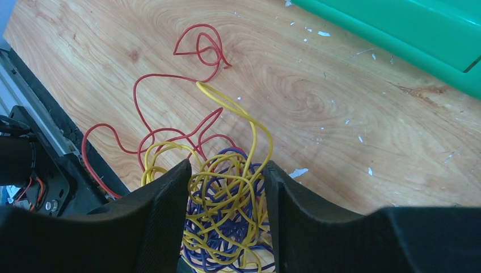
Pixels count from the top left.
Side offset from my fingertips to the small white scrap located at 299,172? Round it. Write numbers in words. right: two inches
